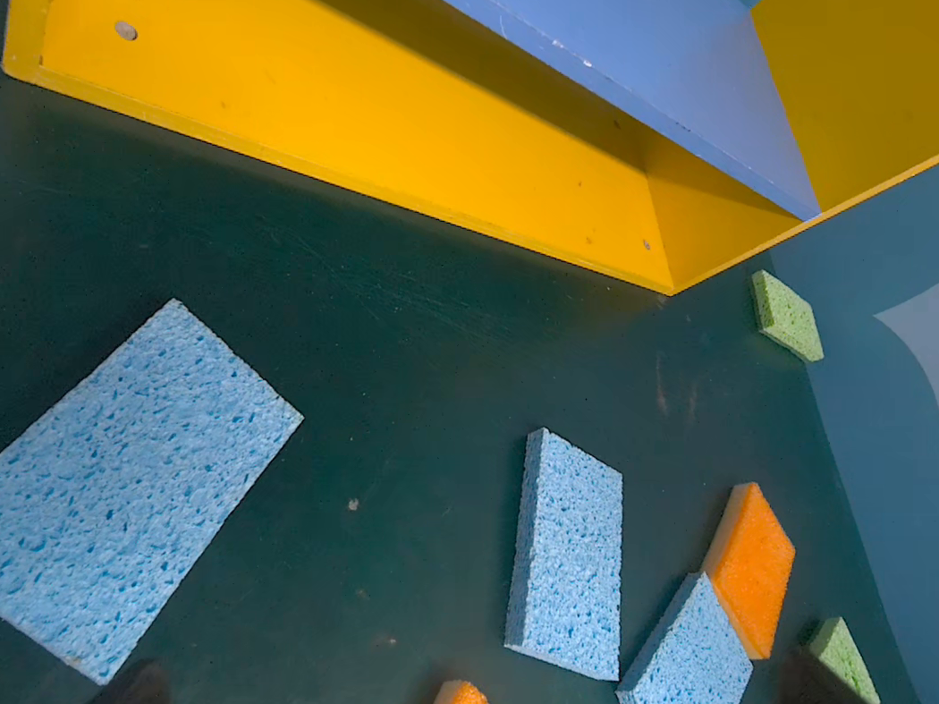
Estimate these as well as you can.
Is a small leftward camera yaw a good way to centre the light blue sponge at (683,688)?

no

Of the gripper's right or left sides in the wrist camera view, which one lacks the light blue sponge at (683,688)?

left

